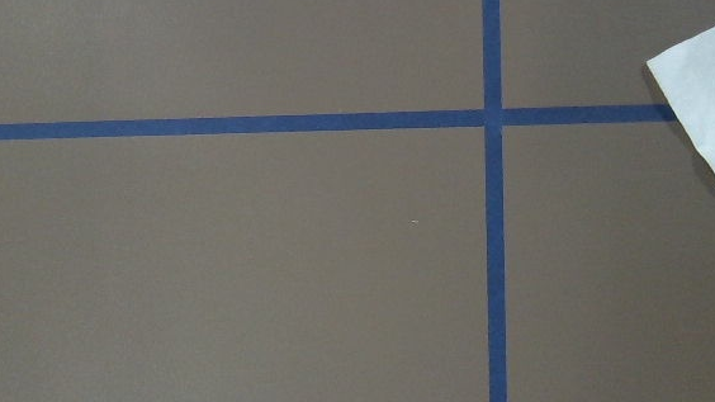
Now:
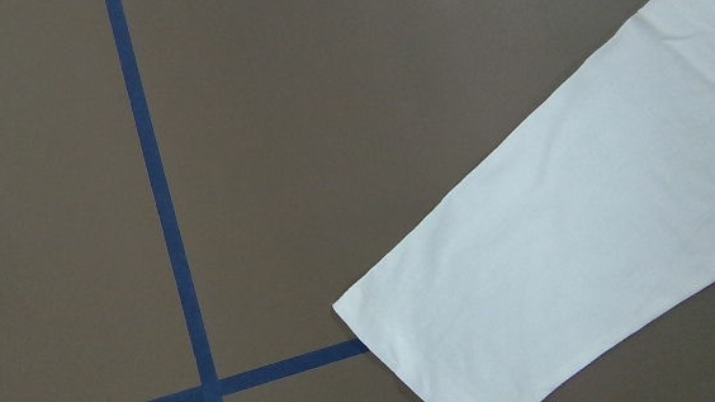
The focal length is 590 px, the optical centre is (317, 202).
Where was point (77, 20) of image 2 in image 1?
out of view
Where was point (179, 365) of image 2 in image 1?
[465, 83]
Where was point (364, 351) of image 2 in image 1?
[668, 120]
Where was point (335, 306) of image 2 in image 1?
[650, 62]
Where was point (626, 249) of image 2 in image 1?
out of view
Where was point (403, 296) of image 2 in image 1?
out of view
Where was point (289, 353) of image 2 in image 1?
[585, 100]
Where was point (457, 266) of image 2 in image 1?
out of view
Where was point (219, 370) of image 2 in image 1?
[506, 99]
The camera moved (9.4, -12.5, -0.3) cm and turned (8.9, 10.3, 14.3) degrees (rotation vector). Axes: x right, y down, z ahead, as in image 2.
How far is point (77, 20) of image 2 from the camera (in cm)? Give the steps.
In image 1: out of view, so can't triangulate
Depth by eye ≈ 38.3 cm
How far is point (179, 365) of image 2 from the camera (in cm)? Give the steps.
In image 1: (465, 83)
Lens distortion: small
With the camera's turn undone = (465, 83) rotated by (-8.9, -10.3, -14.3) degrees = (334, 159)
Disparity in y = 159 - 365 = -206 px
Pixels from centre = 159 - 202 = -43 px
Depth = (focal length * move down - pixels from centre * move ahead) / disparity = (590 * (-12.5) - (-43) * (-0.3)) / (-206) = (-7375 - 12.9) / (-206) = -7387.9 / (-206) = 35.9 cm
